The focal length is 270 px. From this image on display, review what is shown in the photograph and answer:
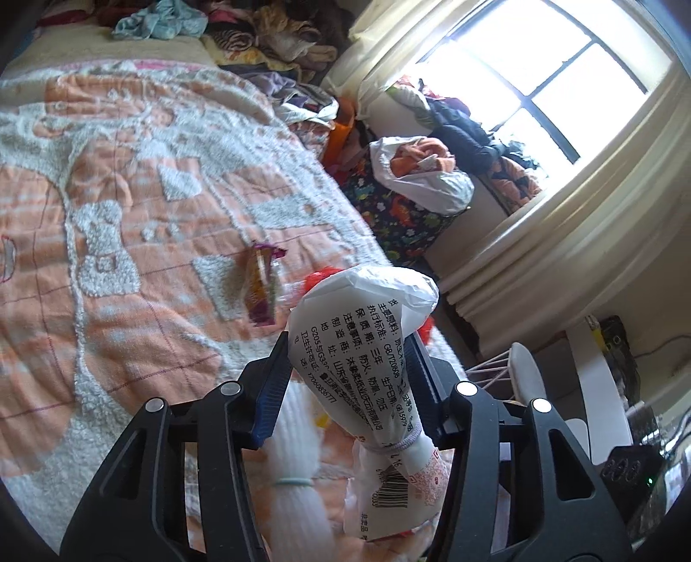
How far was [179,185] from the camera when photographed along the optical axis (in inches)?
8.41

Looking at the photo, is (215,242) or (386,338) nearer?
(386,338)

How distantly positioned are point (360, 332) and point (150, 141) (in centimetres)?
31.4

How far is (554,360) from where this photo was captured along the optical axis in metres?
1.093

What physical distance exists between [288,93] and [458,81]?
1537 millimetres

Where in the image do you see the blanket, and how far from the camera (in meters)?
(130,216), 0.162 meters

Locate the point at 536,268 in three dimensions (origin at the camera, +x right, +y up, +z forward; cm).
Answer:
(93.3, 3.4, 105.5)

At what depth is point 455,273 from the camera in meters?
1.252

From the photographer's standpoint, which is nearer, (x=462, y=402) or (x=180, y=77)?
(x=462, y=402)

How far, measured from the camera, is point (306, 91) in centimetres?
106.2

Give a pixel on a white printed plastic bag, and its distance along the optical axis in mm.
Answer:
(367, 329), 96 mm

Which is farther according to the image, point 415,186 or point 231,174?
point 415,186

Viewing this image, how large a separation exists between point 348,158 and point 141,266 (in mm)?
1477

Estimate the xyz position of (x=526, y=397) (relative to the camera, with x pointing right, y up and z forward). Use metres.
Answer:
(0.581, -0.389, 0.641)

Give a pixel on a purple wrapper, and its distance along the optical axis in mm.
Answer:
[261, 283], 194 mm

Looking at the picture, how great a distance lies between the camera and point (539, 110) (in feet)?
4.342

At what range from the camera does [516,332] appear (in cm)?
115.0

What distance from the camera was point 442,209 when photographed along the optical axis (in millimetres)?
991

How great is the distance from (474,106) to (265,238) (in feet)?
7.091

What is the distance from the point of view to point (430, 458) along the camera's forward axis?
0.341 ft

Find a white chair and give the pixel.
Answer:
(531, 381)
